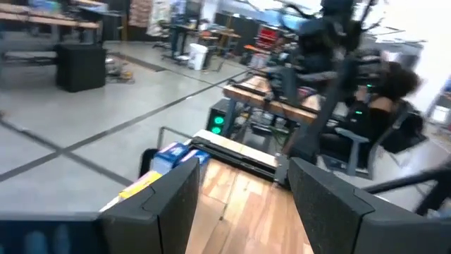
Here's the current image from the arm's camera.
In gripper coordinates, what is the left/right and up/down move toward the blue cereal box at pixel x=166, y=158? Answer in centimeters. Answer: 12.9cm to the left / 15.0cm down.
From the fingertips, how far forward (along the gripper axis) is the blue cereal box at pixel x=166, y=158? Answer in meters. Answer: Around 0.301m.
